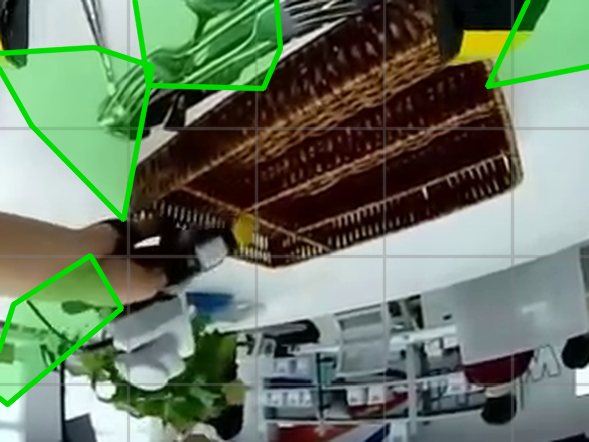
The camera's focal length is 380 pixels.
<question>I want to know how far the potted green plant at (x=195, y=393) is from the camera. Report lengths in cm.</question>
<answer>68.9cm.</answer>
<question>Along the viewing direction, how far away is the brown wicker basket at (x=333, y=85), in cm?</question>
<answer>21.5cm.</answer>
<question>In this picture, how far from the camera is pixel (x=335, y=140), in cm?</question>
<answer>31.4cm.</answer>
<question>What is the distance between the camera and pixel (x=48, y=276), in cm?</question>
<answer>22.9cm.</answer>
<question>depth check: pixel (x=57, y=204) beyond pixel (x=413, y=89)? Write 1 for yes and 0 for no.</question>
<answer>1</answer>
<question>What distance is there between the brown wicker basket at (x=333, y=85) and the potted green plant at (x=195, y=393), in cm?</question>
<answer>68.0cm.</answer>
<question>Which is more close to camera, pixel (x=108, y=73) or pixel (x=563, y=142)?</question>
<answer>Pixel (x=108, y=73).</answer>
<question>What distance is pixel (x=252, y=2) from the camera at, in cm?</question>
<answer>20.0cm.</answer>
